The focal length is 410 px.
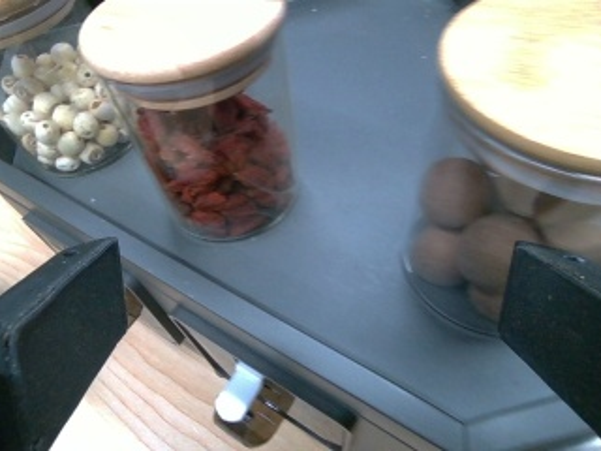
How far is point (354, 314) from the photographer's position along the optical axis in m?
0.159

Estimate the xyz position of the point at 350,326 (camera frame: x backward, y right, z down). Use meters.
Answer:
(-0.157, 0.019, 0.038)

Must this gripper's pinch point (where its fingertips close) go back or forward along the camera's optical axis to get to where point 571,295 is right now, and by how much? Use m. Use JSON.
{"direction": "back", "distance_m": 0.038}

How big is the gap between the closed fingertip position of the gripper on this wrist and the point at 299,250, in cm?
6.6

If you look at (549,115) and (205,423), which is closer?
(549,115)

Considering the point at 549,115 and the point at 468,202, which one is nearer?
the point at 549,115

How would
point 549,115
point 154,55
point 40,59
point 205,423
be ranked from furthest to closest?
point 205,423 → point 40,59 → point 154,55 → point 549,115

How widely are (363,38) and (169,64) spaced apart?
0.644 ft

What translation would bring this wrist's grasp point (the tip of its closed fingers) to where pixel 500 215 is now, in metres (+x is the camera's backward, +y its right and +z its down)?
(-0.005, 0.054, -0.010)

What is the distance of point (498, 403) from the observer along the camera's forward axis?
0.453 ft

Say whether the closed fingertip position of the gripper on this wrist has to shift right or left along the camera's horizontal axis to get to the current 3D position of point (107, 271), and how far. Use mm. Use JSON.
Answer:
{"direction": "left", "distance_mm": 42}

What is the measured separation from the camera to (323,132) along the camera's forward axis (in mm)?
223

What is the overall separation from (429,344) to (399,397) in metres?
0.034

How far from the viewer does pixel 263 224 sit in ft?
0.599

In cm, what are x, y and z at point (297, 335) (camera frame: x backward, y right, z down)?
(-13.6, -0.1, 3.6)

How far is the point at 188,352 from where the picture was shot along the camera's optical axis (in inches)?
11.27

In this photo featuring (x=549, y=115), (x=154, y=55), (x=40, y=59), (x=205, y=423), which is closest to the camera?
(x=549, y=115)

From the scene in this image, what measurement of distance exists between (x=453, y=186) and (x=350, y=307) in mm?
62

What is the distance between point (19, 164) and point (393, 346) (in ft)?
0.734

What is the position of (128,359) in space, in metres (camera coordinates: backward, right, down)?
(-0.285, -0.123, 0.096)

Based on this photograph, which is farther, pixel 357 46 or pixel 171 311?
pixel 357 46

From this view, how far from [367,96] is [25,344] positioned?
0.218 m

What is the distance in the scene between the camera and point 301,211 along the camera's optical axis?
0.630 feet

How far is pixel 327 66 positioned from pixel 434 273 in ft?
0.542

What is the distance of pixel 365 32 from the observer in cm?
27.9

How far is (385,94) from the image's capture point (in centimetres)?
23.8

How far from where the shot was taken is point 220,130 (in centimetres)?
13.9
